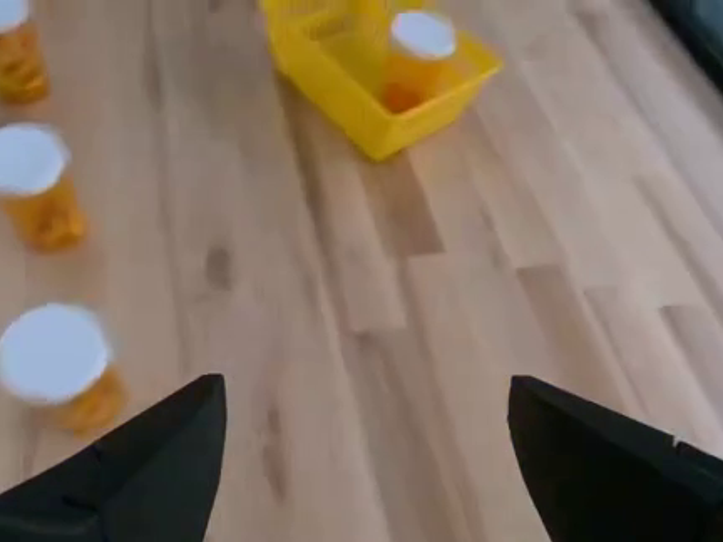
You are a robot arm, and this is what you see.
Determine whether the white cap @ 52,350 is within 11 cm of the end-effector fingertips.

No.

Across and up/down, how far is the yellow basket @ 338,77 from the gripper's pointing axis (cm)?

Move the gripper 0.2 cm to the left and 7.0 cm up.

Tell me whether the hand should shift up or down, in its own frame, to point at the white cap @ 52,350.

In the gripper's own frame, the vertical direction toward the white cap @ 52,350 is down.

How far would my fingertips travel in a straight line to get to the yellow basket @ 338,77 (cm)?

It's 32.5 cm.

